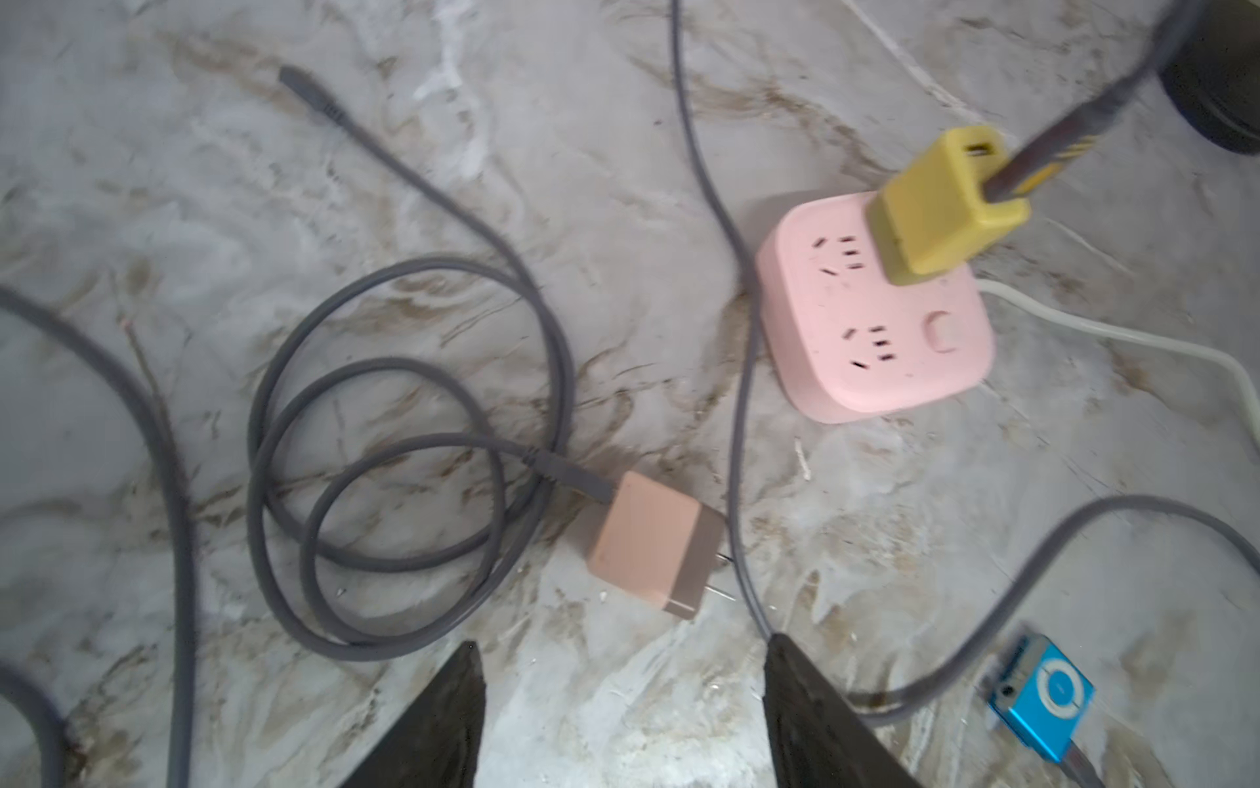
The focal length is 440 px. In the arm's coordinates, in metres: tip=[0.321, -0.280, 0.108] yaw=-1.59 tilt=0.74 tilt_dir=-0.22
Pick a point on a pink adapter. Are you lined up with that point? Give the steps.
Pink adapter: pixel (877, 349)
Going straight down, the gripper lands at: (582, 597)
Offset right in the picture ≈ 0.123 m
Offset up in the picture ≈ 0.097 m
Picture right, in the arm's axes = (cos(yaw), sin(yaw)) = (cos(-1.59), sin(-1.59)) = (-0.019, -1.000)
Picture up, in the arm's axes = (-sin(yaw), cos(yaw)) = (1.000, -0.019)
Move = offset right × picture right + offset up × picture up = 0.123 × (-0.019, -1.000) + 0.097 × (1.000, -0.019) = (0.095, -0.125) m
Goal = tip + move = (0.321, -0.280) + (0.095, -0.125) = (0.416, -0.405) m
Length of the move = √(0.095² + (-0.125)²) = 0.157 m
Lined up (within 0.02 m)? 0.157 ≥ 0.02, so no
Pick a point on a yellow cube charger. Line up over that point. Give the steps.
Yellow cube charger: pixel (934, 222)
Going straight down, the gripper lands at: (582, 597)
Offset right in the picture ≈ 0.129 m
Offset up in the picture ≈ 0.136 m
Picture right, in the arm's axes = (cos(yaw), sin(yaw)) = (cos(-1.59), sin(-1.59)) = (-0.019, -1.000)
Picture up, in the arm's axes = (-sin(yaw), cos(yaw)) = (1.000, -0.019)
Move = offset right × picture right + offset up × picture up = 0.129 × (-0.019, -1.000) + 0.136 × (1.000, -0.019) = (0.134, -0.132) m
Goal = tip + move = (0.321, -0.280) + (0.134, -0.132) = (0.455, -0.412) m
Length of the move = √(0.134² + (-0.132)²) = 0.188 m
Lined up already (within 0.02 m)? 0.188 ≥ 0.02, so no
